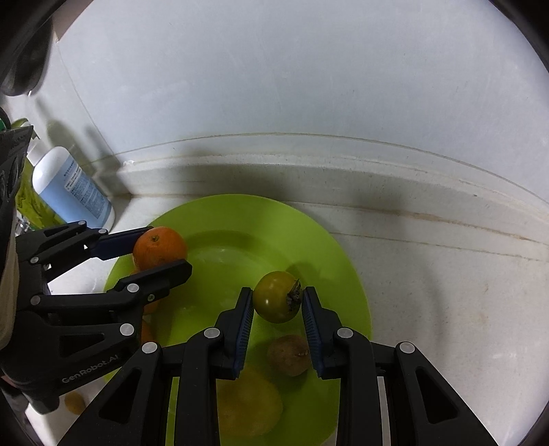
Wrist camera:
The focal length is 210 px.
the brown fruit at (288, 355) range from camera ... 10.2 centimeters.
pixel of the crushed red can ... Not visible.
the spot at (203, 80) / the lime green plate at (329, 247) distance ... 15.1 centimeters.
